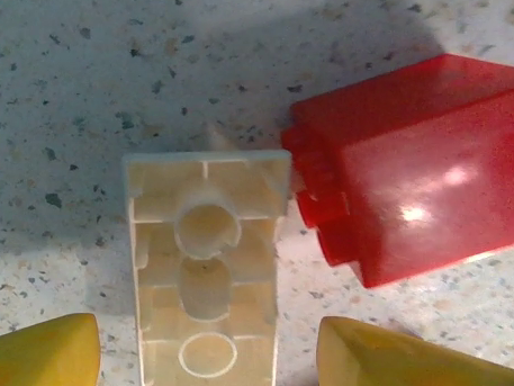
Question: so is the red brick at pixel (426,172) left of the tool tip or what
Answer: No.

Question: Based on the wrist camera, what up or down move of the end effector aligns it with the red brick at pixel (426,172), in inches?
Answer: 1.5 in up.

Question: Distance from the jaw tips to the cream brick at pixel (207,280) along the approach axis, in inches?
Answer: Roughly 0.3 in.

